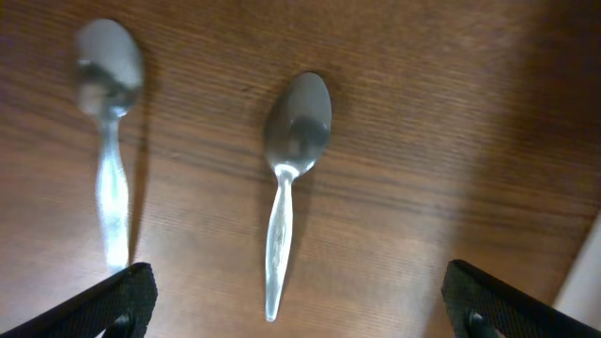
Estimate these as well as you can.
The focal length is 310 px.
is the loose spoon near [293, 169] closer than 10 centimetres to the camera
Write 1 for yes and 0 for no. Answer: 0
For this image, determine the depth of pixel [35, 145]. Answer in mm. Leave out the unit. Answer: 149
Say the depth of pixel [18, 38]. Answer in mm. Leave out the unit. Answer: 134
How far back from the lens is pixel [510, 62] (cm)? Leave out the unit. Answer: 12.6
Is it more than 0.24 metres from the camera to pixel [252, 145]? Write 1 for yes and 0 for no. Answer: 0
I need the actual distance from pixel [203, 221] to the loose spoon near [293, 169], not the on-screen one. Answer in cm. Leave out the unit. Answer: 5.6
